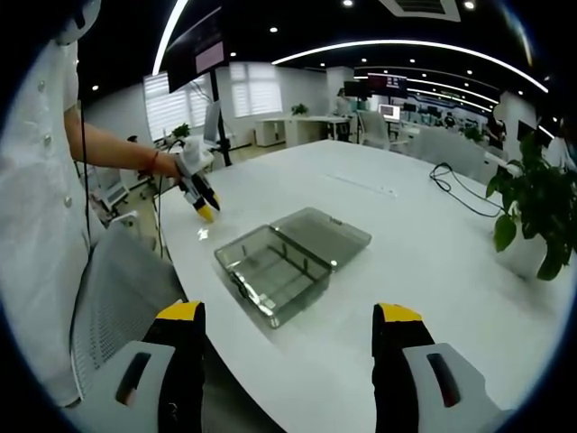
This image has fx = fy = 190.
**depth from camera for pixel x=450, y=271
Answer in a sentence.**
From the lens, pixel x=450, y=271 is about 25.4 cm away.

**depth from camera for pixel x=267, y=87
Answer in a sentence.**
From the lens, pixel x=267, y=87 is about 453.4 cm away.

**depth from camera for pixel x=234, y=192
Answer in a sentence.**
From the lens, pixel x=234, y=192 is about 60.3 cm away.

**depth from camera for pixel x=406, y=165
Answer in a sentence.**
From the lens, pixel x=406, y=165 is about 75.9 cm away.

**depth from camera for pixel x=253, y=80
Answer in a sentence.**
From the lens, pixel x=253, y=80 is about 423.5 cm away.

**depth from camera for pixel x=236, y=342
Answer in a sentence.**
From the lens, pixel x=236, y=342 is about 21.0 cm away.

